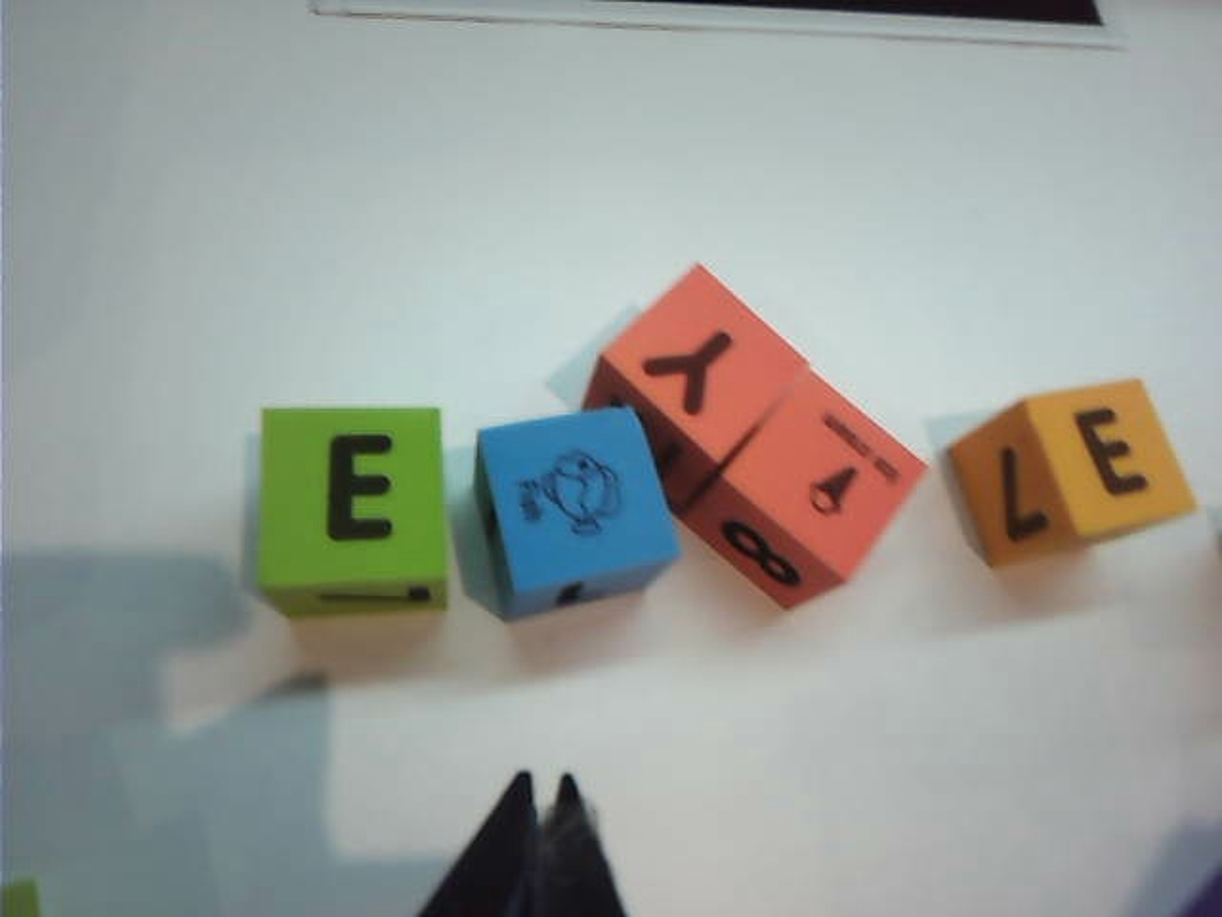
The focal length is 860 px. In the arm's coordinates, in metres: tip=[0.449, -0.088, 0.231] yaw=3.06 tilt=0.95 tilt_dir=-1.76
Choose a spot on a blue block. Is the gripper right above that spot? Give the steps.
Blue block: at (579, 526)
Going straight down, the gripper lands at: (496, 846)
Offset right in the picture ≈ 0.015 m
Offset up in the picture ≈ 0.084 m
Picture right, in the arm's axes = (cos(yaw), sin(yaw)) = (cos(3.06), sin(3.06)) = (-0.997, 0.082)
Picture up, in the arm's axes = (-sin(yaw), cos(yaw)) = (-0.082, -0.997)
Move = offset right × picture right + offset up × picture up = 0.015 × (-0.997, 0.082) + 0.084 × (-0.082, -0.997) = (-0.022, -0.083) m
Target = tip + move = (0.449, -0.088) + (-0.022, -0.083) = (0.427, -0.171) m
Distance to move = √((-0.022)² + (-0.083)²) = 0.086 m
Lined up (within 0.02 m)? 0.086 ≥ 0.02, so no
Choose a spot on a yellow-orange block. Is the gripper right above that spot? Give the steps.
Yellow-orange block: at (1075, 467)
Going straight down, the gripper lands at: (496, 846)
Offset right in the picture ≈ 0.182 m
Offset up in the picture ≈ 0.121 m
Picture right, in the arm's axes = (cos(yaw), sin(yaw)) = (cos(3.06), sin(3.06)) = (-0.997, 0.082)
Picture up, in the arm's axes = (-sin(yaw), cos(yaw)) = (-0.082, -0.997)
Move = offset right × picture right + offset up × picture up = 0.182 × (-0.997, 0.082) + 0.121 × (-0.082, -0.997) = (-0.191, -0.106) m
Target = tip + move = (0.449, -0.088) + (-0.191, -0.106) = (0.258, -0.194) m
Distance to move = √((-0.191)² + (-0.106)²) = 0.218 m
Lined up (within 0.02 m)? 0.218 ≥ 0.02, so no
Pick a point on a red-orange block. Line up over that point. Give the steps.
Red-orange block: at (804, 501)
Going straight down, the gripper lands at: (496, 846)
Offset right in the picture ≈ 0.085 m
Offset up in the picture ≈ 0.098 m
Picture right, in the arm's axes = (cos(yaw), sin(yaw)) = (cos(3.06), sin(3.06)) = (-0.997, 0.082)
Picture up, in the arm's axes = (-sin(yaw), cos(yaw)) = (-0.082, -0.997)
Move = offset right × picture right + offset up × picture up = 0.085 × (-0.997, 0.082) + 0.098 × (-0.082, -0.997) = (-0.093, -0.091) m
Target = tip + move = (0.449, -0.088) + (-0.093, -0.091) = (0.356, -0.179) m
Distance to move = √((-0.093)² + (-0.091)²) = 0.130 m
Lined up before the move (within 0.02 m)? 0.130 ≥ 0.02, so no
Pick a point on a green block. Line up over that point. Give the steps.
Green block: at (354, 497)
Going straight down, the gripper lands at: (496, 846)
Offset right in the picture ≈ -0.048 m
Offset up in the picture ≈ 0.086 m
Picture right, in the arm's axes = (cos(yaw), sin(yaw)) = (cos(3.06), sin(3.06)) = (-0.997, 0.082)
Picture up, in the arm's axes = (-sin(yaw), cos(yaw)) = (-0.082, -0.997)
Move = offset right × picture right + offset up × picture up = -0.048 × (-0.997, 0.082) + 0.086 × (-0.082, -0.997) = (0.041, -0.090) m
Target = tip + move = (0.449, -0.088) + (0.041, -0.090) = (0.490, -0.178) m
Distance to move = √(0.041² + (-0.090)²) = 0.099 m
Lined up before the move (within 0.02 m)? 0.099 ≥ 0.02, so no
